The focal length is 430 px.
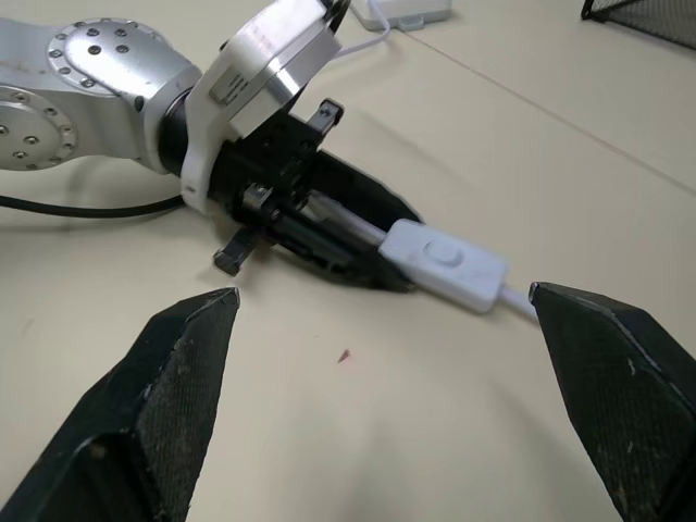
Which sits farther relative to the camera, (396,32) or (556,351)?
(396,32)

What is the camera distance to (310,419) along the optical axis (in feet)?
0.564

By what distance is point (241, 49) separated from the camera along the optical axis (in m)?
0.146

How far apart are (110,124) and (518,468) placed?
0.744ft

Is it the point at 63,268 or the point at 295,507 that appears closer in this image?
the point at 295,507

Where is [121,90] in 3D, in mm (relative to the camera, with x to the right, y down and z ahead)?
(-100, -77, 191)

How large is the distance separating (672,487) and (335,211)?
0.601 feet

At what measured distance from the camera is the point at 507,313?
0.668 feet

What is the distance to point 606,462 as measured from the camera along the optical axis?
7.3cm

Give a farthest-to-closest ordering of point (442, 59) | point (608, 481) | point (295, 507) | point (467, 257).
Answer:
point (442, 59) → point (467, 257) → point (295, 507) → point (608, 481)

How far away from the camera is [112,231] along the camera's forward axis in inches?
9.46

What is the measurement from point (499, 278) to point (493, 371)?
0.137 ft

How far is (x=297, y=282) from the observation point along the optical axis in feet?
0.715

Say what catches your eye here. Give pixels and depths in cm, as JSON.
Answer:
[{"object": "switch", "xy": [447, 260], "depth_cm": 19.6}]

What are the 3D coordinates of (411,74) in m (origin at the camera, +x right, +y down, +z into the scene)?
(0.057, -0.155, 0.354)

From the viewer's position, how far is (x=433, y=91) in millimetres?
336

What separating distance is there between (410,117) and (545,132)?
94mm

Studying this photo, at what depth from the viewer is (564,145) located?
0.943 feet
